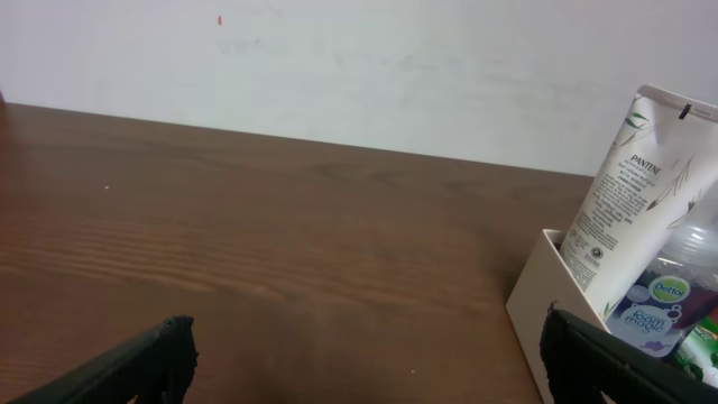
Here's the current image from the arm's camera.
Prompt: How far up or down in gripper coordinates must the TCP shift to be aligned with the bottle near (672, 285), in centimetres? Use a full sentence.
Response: In the gripper's frame, the vertical correction needed to align with the bottle near (672, 285) is 9.6 cm down.

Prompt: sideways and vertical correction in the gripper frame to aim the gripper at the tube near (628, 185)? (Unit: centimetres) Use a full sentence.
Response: Aligning the claw with the tube near (628, 185) in the gripper's frame takes 17.2 cm right and 2.0 cm down.

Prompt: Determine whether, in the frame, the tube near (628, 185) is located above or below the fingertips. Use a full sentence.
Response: The tube near (628, 185) appears above the fingertips in the frame.

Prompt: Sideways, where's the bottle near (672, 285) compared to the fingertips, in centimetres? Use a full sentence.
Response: Taken left-right from the claw, the bottle near (672, 285) is located 22.4 cm right.

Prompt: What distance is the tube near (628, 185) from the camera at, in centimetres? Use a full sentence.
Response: The distance from the camera to the tube near (628, 185) is 23.2 cm.

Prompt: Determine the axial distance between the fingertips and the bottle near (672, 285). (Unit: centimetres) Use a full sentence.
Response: The gripper's remaining advance to be level with the bottle near (672, 285) is 13.7 cm.

